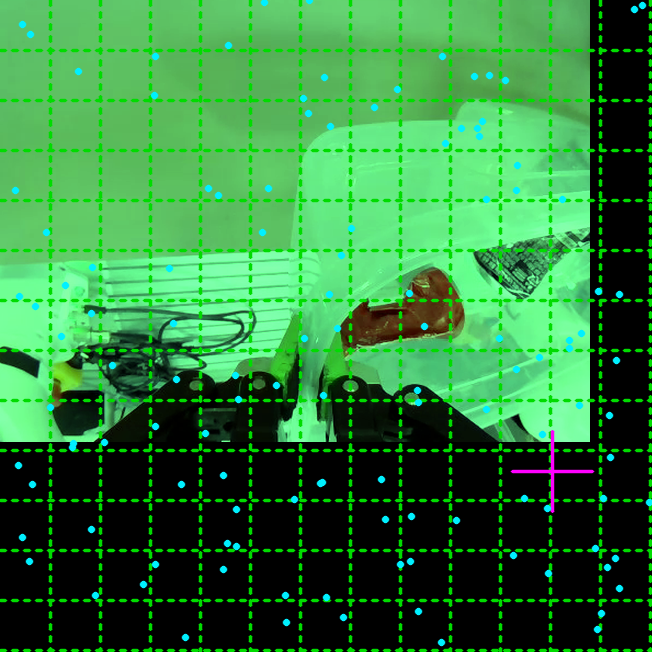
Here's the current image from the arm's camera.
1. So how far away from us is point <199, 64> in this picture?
0.289m
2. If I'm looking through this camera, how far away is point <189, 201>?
0.345m
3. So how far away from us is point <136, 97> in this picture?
0.279m
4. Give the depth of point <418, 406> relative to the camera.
0.099m
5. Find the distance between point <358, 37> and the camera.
0.333m
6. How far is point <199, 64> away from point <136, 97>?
0.055m
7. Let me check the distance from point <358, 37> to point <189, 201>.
0.212m
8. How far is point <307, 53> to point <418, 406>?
0.297m
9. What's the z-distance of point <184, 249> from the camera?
0.367m
